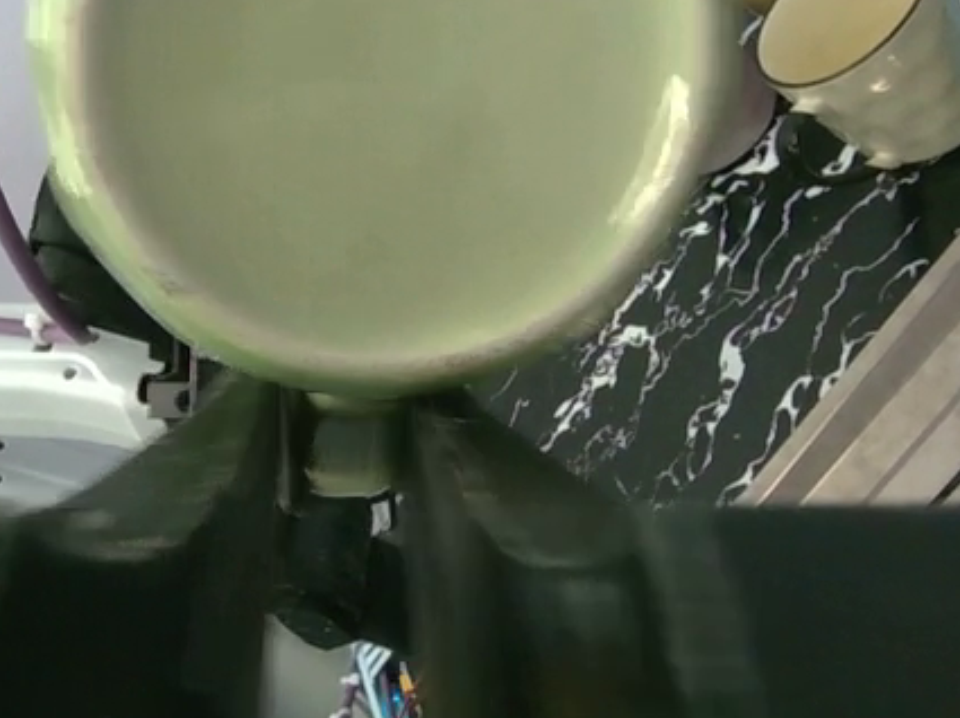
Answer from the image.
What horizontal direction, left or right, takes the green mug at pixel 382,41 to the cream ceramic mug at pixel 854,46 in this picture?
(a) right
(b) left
a
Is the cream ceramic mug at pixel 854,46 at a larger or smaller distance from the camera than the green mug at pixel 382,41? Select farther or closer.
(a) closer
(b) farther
b
